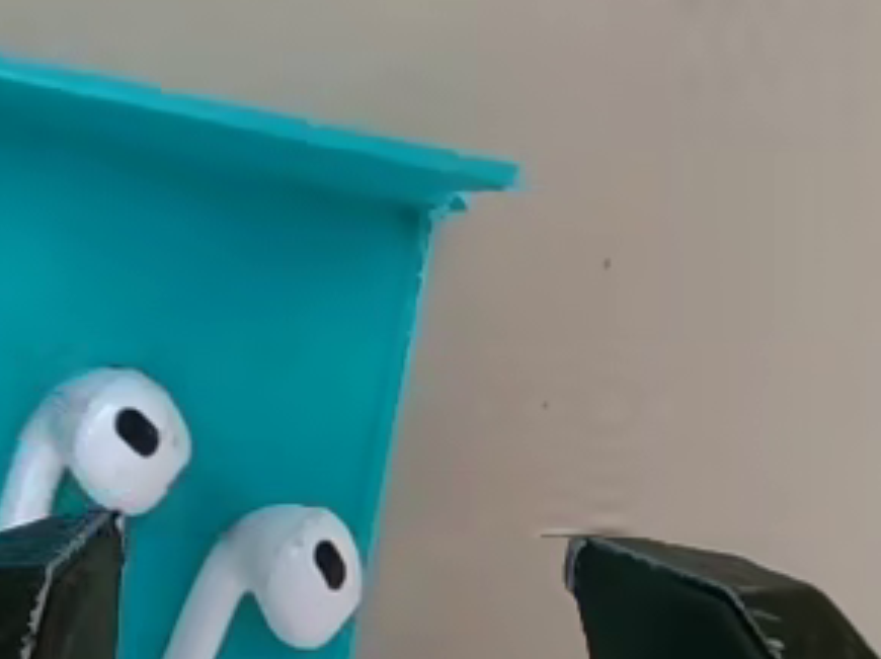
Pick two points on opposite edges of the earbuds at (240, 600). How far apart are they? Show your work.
Physical size ≈ 2.4 cm
Edge pixels: (173, 632), (358, 546)
Apparent size = √((358 - 173)² + (632 - 546)²) = 204 px
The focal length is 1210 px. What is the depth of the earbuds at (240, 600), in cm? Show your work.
Depth = focal length · physical size / apparent size = 1210 · 2.4 / 204 = 14.2 cm
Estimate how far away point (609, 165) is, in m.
0.14
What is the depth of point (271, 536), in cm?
13.5
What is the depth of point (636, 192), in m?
0.14
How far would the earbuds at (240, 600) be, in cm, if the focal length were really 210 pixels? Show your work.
Depth = focal length · physical size / apparent size = 210 · 2.4 / 204 = 2.5 cm
